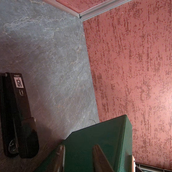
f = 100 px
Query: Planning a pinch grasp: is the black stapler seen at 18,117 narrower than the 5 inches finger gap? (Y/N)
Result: Y
